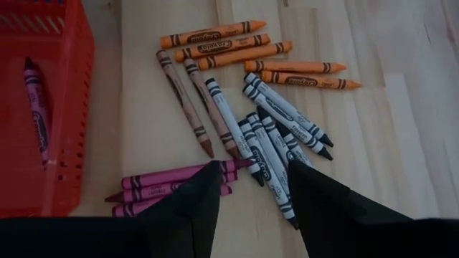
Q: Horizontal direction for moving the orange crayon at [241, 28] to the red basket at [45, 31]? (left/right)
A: left
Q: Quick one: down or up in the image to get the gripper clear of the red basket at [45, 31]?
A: down
